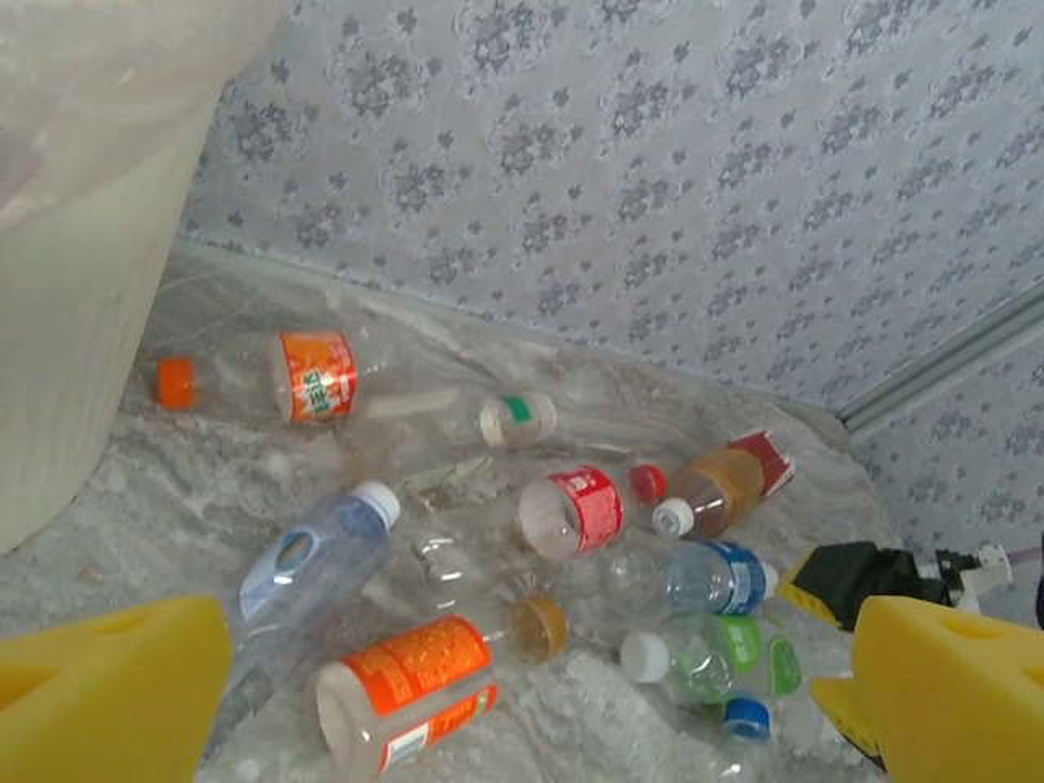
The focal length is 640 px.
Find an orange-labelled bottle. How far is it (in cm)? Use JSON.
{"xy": [400, 685], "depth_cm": 31.2}
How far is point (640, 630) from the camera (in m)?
0.491
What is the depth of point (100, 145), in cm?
13.8
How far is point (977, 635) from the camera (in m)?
0.076
